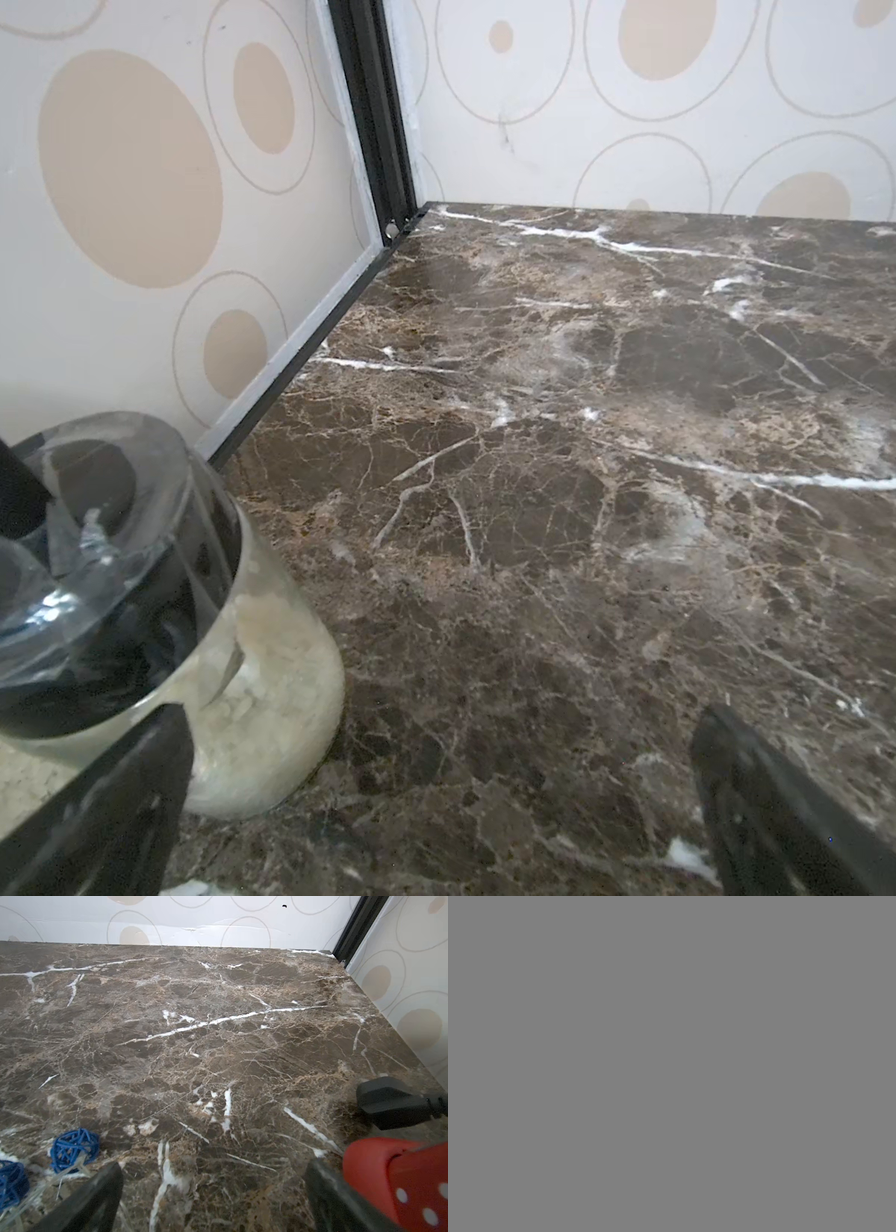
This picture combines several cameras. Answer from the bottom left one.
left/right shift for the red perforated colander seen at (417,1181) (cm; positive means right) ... +10.4
